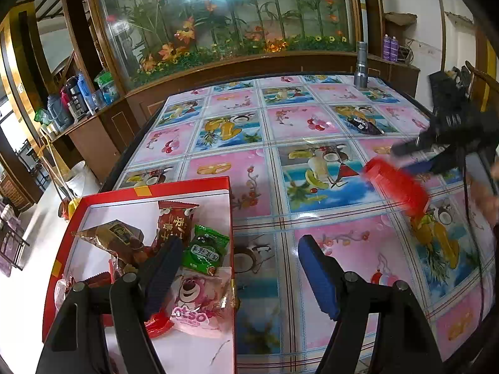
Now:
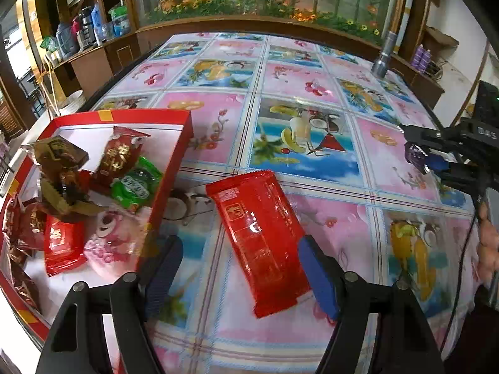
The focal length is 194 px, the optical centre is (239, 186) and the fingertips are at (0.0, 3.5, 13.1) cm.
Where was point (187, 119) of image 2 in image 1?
[227, 183]
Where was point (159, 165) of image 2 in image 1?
[218, 230]
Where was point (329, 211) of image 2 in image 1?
[361, 228]
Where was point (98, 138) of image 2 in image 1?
[141, 213]
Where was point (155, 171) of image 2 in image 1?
[218, 236]
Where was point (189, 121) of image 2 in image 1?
[229, 184]
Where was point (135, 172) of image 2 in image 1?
[198, 240]
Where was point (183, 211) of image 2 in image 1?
[250, 263]
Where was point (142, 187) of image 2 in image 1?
[211, 251]
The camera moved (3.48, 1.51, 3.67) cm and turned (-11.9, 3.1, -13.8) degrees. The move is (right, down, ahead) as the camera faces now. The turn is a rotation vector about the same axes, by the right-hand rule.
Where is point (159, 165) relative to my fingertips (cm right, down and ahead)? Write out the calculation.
Match in image 1: (218, 230)
Lens distortion: too large to triangulate
Estimated depth ≈ 17.6 cm
Right of the camera ≈ -7.8 cm
Down from the camera ≈ -2.0 cm
From the fingertips = (right, down, depth) − fingertips = (-7.8, -2.0, 17.6) − (0.0, 3.5, 13.1) = (-7.8, -5.5, 4.5) cm
Between the fingers? no
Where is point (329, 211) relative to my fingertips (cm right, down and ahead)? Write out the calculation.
Match in image 1: (361, 228)
Lens distortion: too large to triangulate
Estimated depth ≈ 16.2 cm
Right of the camera ≈ 8.2 cm
Down from the camera ≈ 2.3 cm
From the fingertips = (right, down, depth) − fingertips = (8.2, 2.3, 16.2) − (0.0, 3.5, 13.1) = (8.2, -1.2, 3.1) cm
Between the fingers? no
